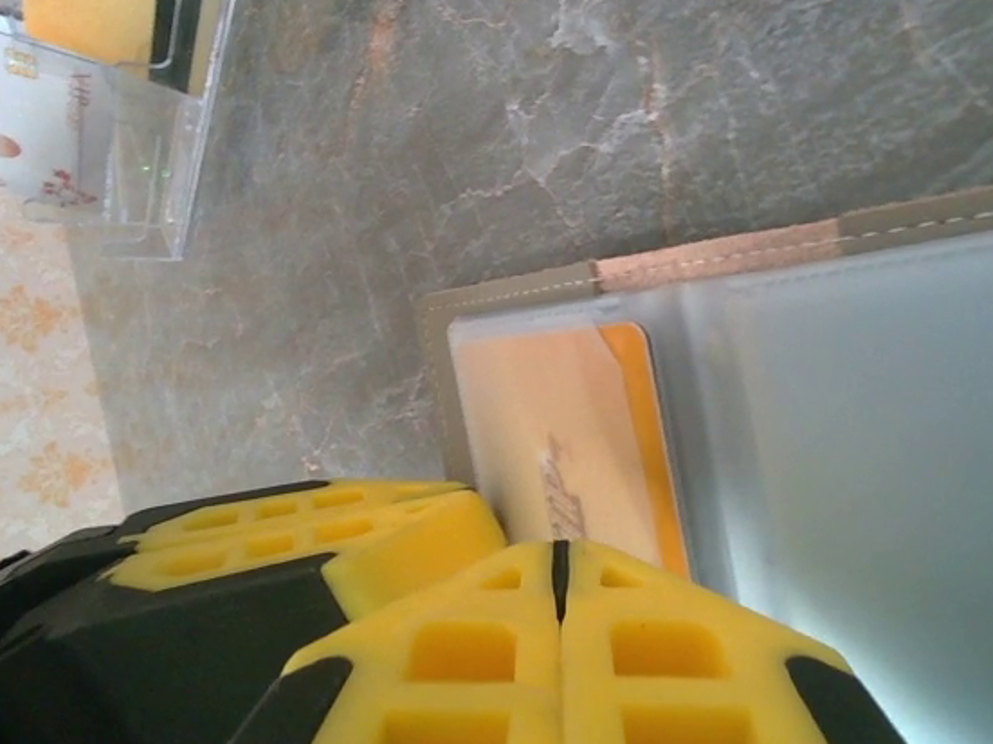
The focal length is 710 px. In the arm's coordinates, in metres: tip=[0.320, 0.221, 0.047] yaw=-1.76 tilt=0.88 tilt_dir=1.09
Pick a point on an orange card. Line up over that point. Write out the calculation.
Orange card: pixel (559, 445)
Where the gripper would land: (677, 522)
Error right in the picture ≈ -0.029 m
Error up in the picture ≈ 0.004 m
Picture right, in the arm's axes = (cos(yaw), sin(yaw)) = (cos(-1.76), sin(-1.76)) = (-0.188, -0.982)
Picture up, in the arm's axes = (-sin(yaw), cos(yaw)) = (0.982, -0.188)
Move = error right × picture right + error up × picture up = -0.029 × (-0.188, -0.982) + 0.004 × (0.982, -0.188) = (0.009, 0.028) m
Target = tip + move = (0.320, 0.221) + (0.009, 0.028) = (0.329, 0.249) m
Distance to move = √(0.009² + 0.028²) = 0.029 m
Lined up to begin with (within 0.02 m)? 0.029 ≥ 0.02, so no
